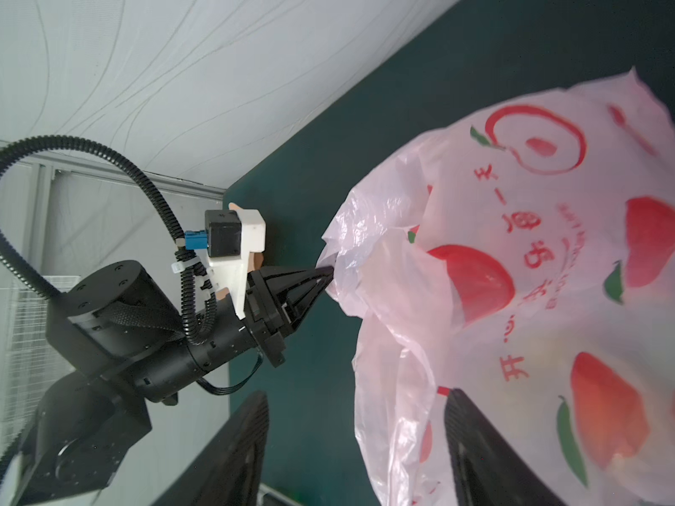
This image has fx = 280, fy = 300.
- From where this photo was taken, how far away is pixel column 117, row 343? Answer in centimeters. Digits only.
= 24
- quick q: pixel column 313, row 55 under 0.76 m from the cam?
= Yep.
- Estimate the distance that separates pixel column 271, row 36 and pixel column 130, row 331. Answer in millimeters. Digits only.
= 439
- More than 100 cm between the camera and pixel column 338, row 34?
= Nope.
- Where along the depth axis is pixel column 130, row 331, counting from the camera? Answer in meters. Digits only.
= 0.24
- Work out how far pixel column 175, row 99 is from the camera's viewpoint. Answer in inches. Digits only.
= 22
